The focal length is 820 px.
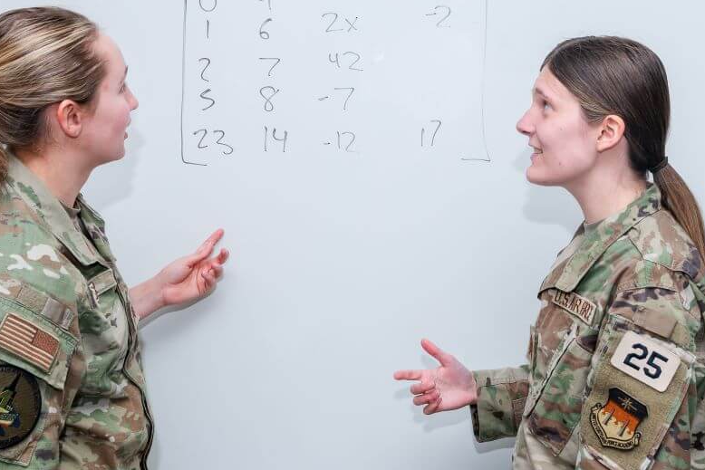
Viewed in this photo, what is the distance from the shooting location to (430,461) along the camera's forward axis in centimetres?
161

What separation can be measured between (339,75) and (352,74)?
24 mm

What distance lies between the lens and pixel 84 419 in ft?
3.72

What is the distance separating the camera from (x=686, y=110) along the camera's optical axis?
5.23 ft

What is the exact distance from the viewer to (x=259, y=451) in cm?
159

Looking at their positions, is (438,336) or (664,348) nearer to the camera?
(664,348)

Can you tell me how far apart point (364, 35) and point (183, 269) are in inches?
21.7

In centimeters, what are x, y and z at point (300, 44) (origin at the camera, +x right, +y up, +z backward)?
(-10, 35, -153)

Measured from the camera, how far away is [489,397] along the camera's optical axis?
1479 millimetres

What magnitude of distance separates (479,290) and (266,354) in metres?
0.43

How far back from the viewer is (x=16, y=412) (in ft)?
3.25

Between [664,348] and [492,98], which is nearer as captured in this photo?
[664,348]

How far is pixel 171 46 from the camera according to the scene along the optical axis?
1.52 m

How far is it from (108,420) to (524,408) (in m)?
0.68

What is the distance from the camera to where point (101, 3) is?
1520 mm

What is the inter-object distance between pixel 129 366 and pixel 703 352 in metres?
0.83

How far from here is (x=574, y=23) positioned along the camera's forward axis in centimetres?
157

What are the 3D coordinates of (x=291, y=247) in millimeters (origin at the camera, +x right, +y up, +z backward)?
(-117, -24, -1563)

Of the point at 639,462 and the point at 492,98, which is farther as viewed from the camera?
the point at 492,98

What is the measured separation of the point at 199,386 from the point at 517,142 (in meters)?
0.77

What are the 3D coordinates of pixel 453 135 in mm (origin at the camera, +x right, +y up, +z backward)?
(190, 188, -1564)
